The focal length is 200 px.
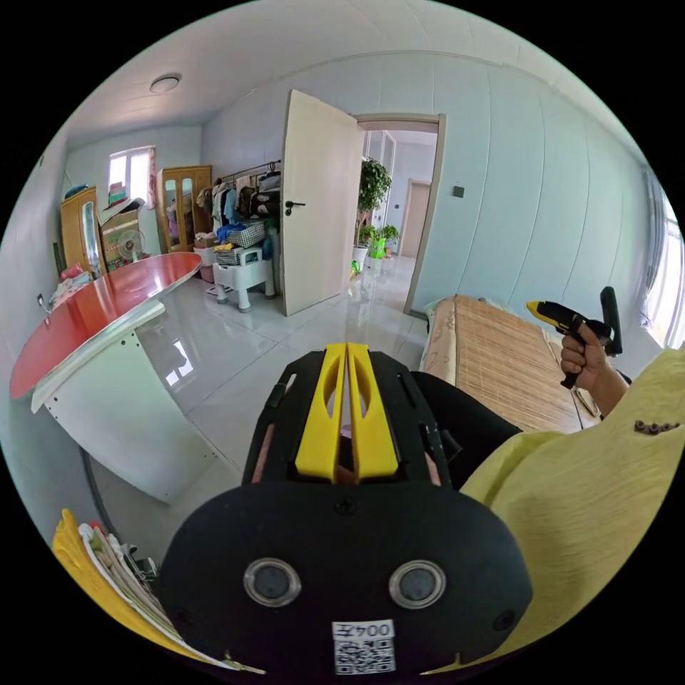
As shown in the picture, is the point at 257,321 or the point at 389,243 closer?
the point at 257,321

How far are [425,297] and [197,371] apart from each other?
7.011 ft

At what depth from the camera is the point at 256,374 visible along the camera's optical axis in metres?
1.261

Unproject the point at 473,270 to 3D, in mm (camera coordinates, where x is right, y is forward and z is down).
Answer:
(1191, 1566, -733)

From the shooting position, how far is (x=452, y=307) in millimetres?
1097

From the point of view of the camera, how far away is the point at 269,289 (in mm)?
2061

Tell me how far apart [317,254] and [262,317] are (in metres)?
0.812

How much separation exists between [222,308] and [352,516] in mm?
2346

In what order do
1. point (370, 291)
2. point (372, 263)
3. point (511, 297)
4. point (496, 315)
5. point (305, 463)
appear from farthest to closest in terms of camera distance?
point (372, 263)
point (370, 291)
point (511, 297)
point (496, 315)
point (305, 463)

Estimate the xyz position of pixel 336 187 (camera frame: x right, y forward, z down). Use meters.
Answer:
(-0.090, 1.598, -1.583)

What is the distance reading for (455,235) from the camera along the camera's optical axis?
149.4cm

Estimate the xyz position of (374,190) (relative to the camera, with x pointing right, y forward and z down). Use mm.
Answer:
(387, 2202, -2127)

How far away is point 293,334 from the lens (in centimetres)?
164.7

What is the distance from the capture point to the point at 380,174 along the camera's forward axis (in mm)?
2037

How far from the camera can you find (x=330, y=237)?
6.129 ft

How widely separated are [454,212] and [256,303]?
7.081 ft

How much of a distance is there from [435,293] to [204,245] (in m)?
2.917

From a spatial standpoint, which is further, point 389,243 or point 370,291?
point 389,243

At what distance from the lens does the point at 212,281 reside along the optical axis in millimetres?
2391

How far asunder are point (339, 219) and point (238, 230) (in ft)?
3.353

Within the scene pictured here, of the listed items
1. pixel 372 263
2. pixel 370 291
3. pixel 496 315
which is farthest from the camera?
pixel 372 263

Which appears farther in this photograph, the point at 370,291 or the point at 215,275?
the point at 370,291

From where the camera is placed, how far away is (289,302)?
1.797 m
